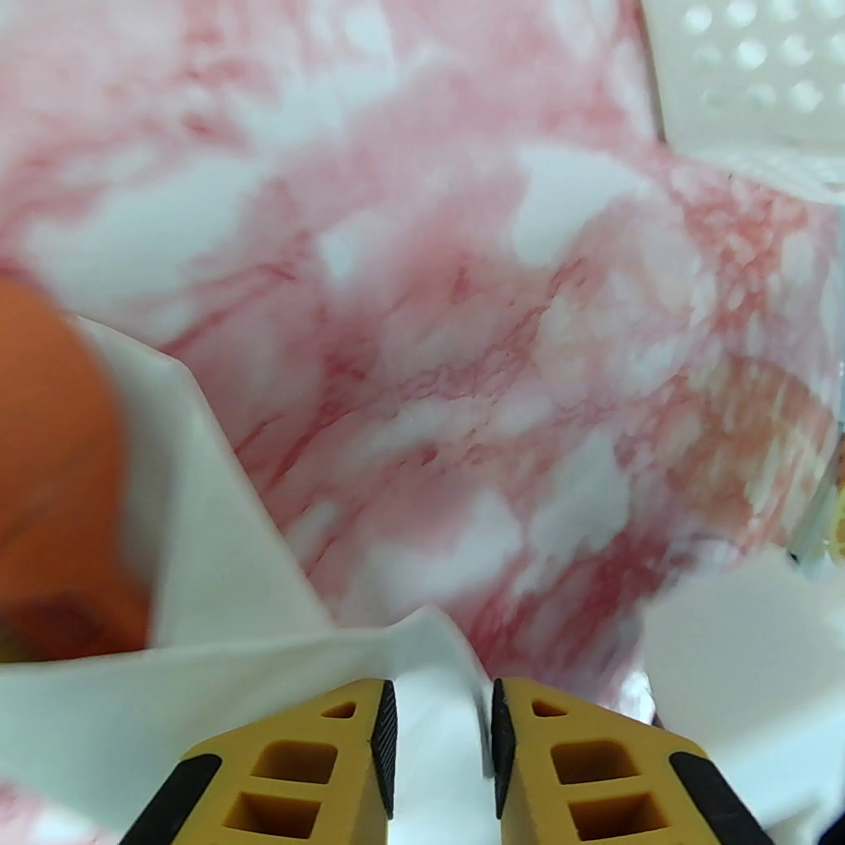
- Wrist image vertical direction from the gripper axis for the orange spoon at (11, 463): up
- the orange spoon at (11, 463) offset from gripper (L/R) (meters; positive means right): -0.06
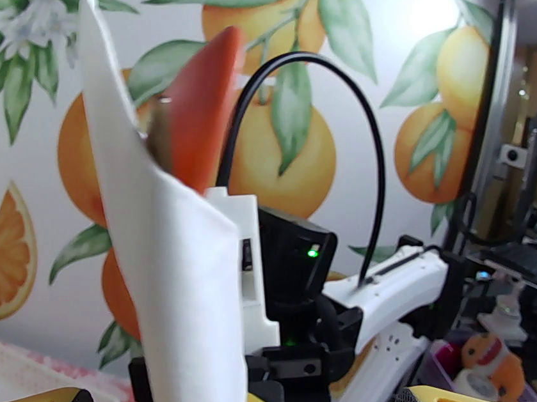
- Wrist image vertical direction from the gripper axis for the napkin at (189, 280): up
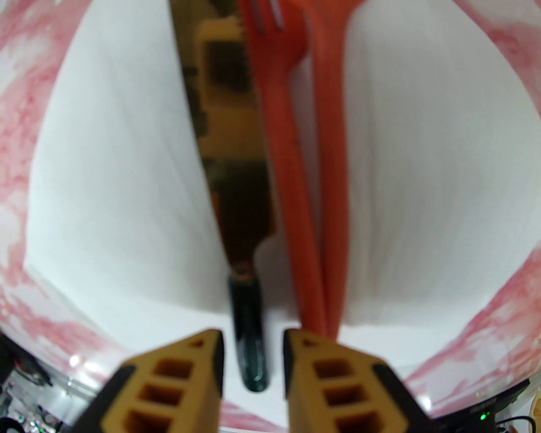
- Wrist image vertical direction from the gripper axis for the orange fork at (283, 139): up
